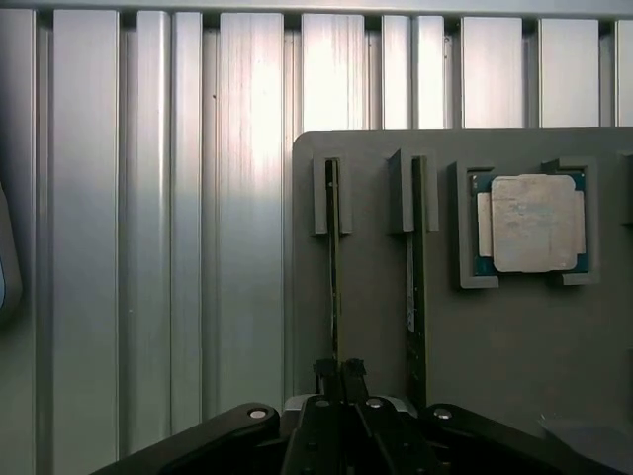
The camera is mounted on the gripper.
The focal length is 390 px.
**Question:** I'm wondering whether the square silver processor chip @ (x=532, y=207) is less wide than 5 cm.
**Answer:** yep

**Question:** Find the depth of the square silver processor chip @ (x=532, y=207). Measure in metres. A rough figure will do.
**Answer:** about 0.17 m

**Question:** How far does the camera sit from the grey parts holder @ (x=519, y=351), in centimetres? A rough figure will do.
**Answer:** about 18 cm

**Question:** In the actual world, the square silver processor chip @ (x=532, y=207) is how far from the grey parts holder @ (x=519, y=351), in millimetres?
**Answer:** about 68 mm

